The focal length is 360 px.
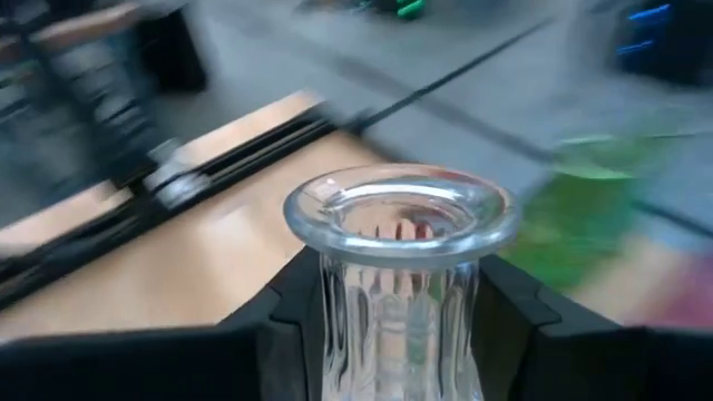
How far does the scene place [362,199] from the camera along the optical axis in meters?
0.11

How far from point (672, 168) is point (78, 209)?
232.2cm

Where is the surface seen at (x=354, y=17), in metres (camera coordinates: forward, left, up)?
(3.405, 0.004, 1.712)

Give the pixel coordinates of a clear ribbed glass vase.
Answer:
(399, 277)

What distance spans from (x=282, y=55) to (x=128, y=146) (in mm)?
2696

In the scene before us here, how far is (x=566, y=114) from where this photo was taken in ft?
6.87

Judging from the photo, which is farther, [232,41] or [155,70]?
[232,41]

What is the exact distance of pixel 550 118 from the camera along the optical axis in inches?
81.55

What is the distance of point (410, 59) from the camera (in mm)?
2700

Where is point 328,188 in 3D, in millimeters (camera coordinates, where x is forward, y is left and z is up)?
(106, 8, 3)

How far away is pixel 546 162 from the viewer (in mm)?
1805

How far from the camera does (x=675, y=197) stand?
1.62 meters

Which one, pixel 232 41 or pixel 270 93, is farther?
pixel 232 41

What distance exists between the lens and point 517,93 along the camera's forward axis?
90.06 inches

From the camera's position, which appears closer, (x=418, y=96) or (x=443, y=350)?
(x=443, y=350)

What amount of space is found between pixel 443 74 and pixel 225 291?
2.37 metres

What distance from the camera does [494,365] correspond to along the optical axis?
3.16 inches

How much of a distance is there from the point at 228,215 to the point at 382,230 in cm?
54.1
